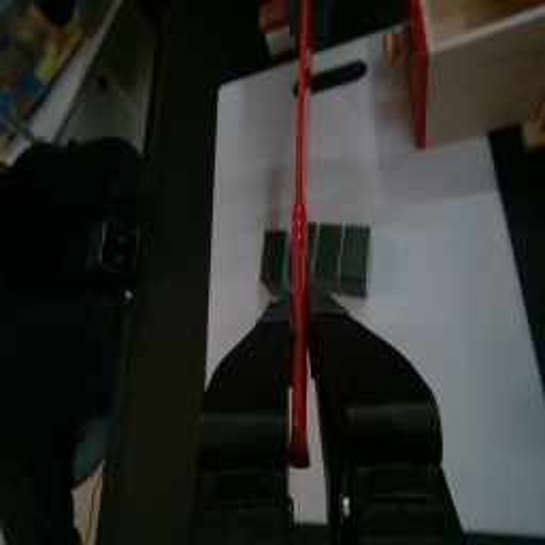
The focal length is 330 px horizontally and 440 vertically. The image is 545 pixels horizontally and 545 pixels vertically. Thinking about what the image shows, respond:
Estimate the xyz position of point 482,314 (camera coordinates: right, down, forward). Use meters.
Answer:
(0.165, 0.024, 0.263)

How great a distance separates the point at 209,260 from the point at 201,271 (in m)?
0.01

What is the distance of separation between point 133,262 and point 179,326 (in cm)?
8.3

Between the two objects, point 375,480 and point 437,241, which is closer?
point 375,480

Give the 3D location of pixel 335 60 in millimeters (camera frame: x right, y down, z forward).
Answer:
(68, -180, 373)

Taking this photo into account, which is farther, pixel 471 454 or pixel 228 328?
pixel 228 328

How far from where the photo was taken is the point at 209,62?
1.423 feet

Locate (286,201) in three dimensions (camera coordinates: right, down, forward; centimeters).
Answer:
(1.2, -5.6, 34.3)

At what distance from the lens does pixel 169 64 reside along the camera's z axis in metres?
0.46

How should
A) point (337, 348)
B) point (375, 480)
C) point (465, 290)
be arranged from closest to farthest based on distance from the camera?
point (375, 480) < point (337, 348) < point (465, 290)

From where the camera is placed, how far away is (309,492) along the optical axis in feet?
0.87

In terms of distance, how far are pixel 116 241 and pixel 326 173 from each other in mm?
231

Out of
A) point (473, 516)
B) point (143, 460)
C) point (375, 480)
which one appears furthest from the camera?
point (143, 460)

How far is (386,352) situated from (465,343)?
0.21 meters

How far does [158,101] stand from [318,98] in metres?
0.22

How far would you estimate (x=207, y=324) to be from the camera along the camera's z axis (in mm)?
332

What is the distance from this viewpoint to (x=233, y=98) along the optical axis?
1.324 feet

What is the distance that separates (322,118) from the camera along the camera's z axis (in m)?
0.36

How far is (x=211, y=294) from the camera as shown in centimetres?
33.9

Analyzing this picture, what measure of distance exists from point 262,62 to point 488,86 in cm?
25.1

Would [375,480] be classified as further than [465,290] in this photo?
No

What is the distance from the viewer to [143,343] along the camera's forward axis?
1.143 feet

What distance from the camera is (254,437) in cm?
7.1
